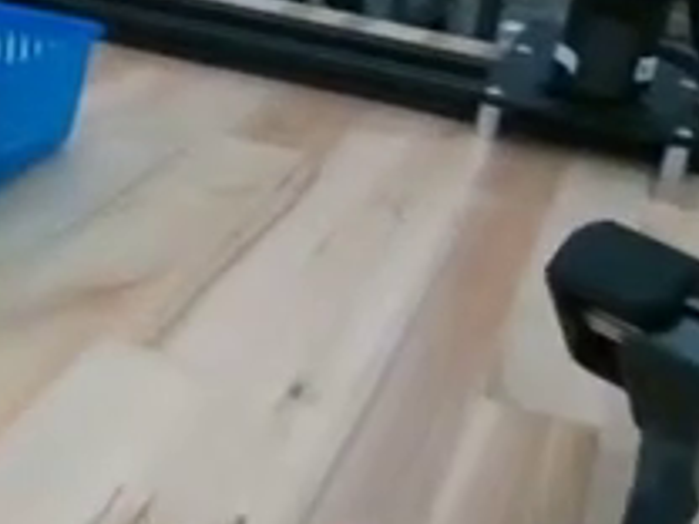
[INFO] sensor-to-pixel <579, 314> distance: 30.4 cm
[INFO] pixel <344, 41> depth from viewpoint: 70.1 cm
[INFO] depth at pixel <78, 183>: 49.9 cm
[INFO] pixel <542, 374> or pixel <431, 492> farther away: pixel <542, 374>
